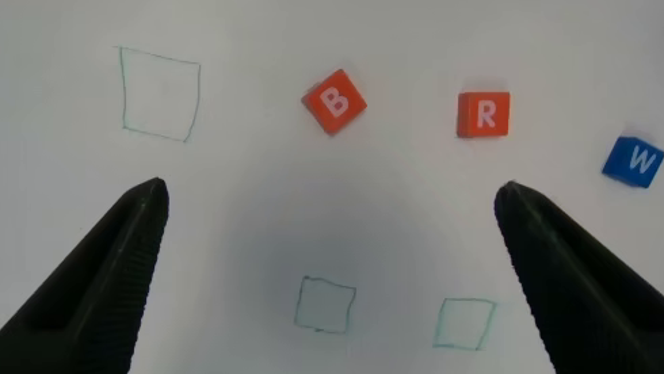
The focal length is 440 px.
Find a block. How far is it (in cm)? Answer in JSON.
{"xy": [632, 165], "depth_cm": 31.2}
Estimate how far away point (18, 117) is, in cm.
26.5
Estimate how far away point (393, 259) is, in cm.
31.5
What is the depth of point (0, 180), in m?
0.270
